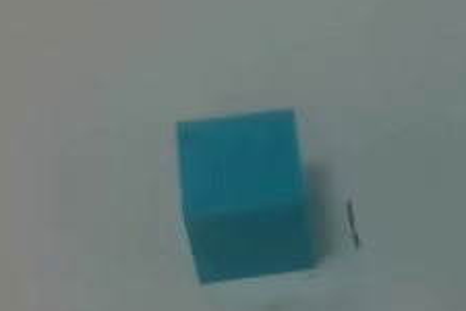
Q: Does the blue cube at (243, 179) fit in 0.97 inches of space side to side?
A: No
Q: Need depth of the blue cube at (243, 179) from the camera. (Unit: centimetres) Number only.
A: 40.7
